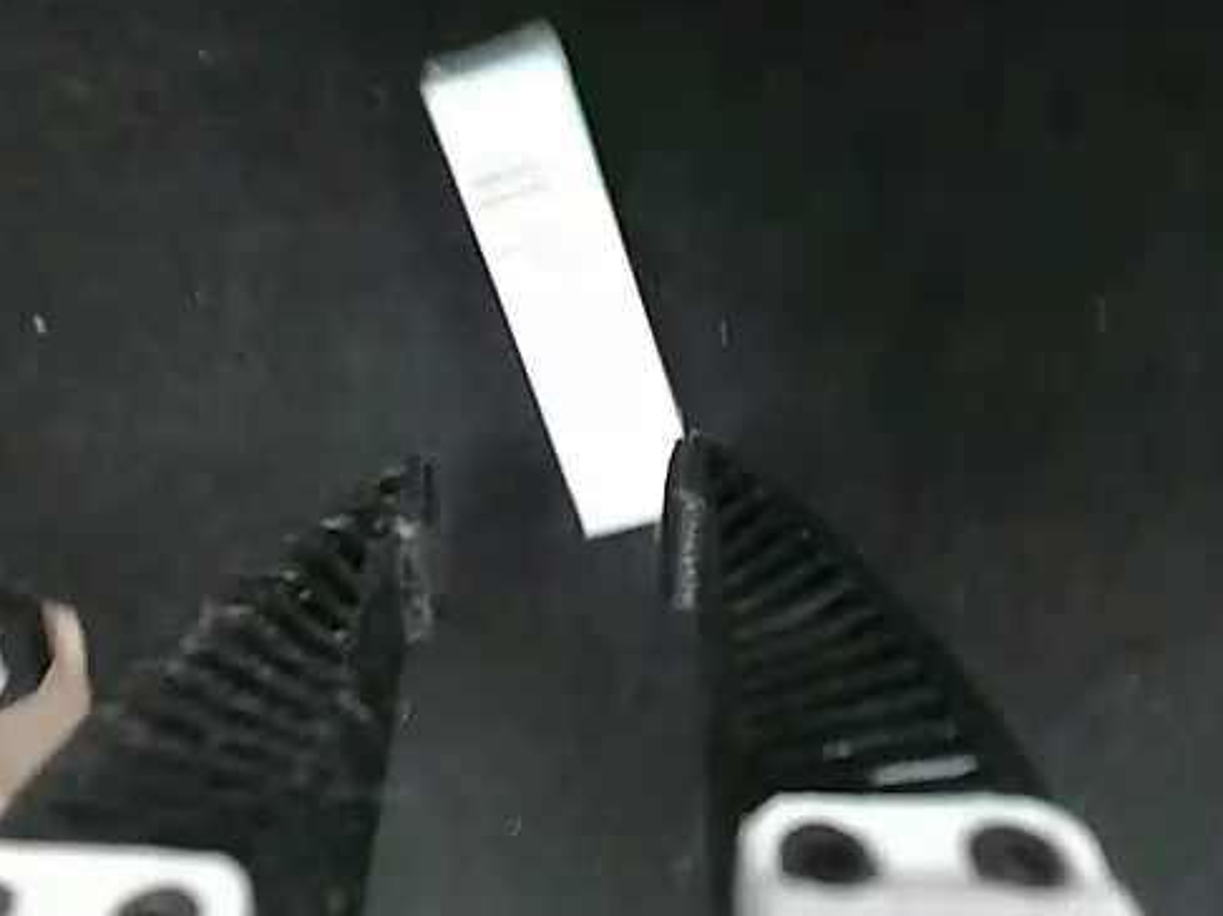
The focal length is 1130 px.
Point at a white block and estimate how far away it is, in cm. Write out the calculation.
Location: (549, 265)
Opposite edges: (481, 43), (656, 523)
Size in pixels = √((656 − 481)² + (523 − 43)²) = 511 px
Actual size ≈ 6.8 cm
Depth = focal length × actual size ÷ size in pixels = 1130 × 6.8 ÷ 511 = 15.0 cm
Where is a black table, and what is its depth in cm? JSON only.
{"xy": [61, 79], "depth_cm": 13.3}
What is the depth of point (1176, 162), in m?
0.143
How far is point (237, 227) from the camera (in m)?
0.141
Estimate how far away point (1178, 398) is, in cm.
15.6
